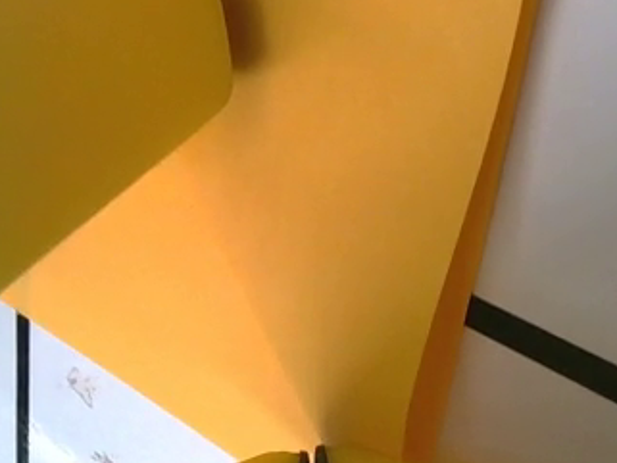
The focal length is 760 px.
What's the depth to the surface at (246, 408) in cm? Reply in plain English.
Approximately 10.7 cm.
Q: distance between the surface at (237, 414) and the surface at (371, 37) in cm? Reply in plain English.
Straight line: 5.8 cm.
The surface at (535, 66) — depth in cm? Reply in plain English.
Close to 7.1 cm.
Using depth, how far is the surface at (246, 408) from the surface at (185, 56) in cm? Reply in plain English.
That's roughly 5.3 cm.
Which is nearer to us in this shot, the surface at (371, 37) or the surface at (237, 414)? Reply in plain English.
the surface at (371, 37)
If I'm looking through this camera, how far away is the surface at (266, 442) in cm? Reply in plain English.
Depth: 10.7 cm.
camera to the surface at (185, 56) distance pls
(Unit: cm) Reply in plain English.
About 7.6 cm.
